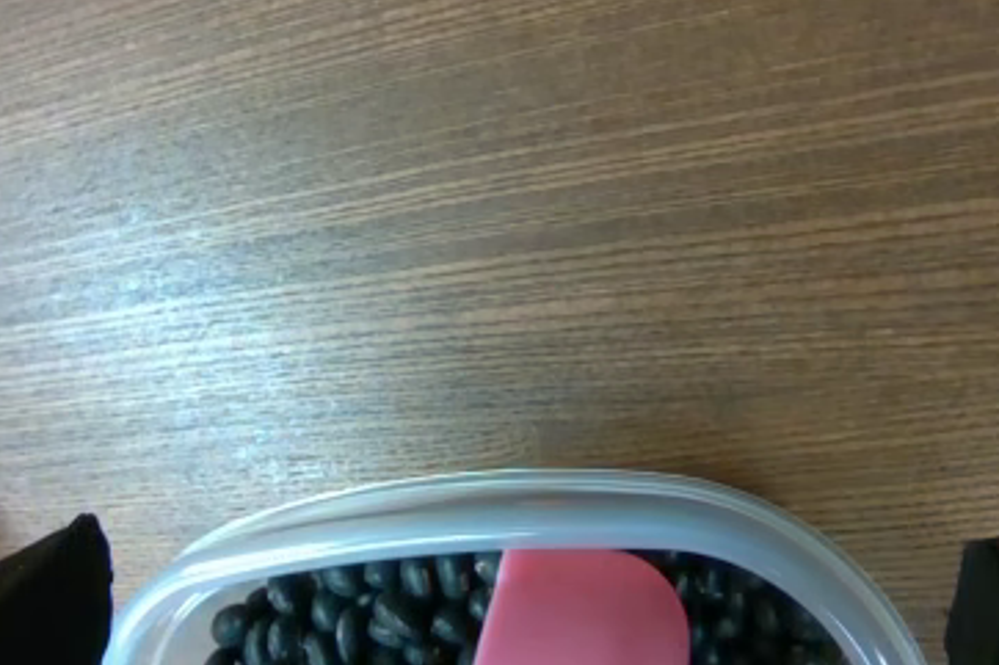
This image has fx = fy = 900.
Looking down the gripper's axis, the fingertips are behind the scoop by 3.8 cm.
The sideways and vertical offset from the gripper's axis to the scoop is 0.3 cm to the right and 5.1 cm down.
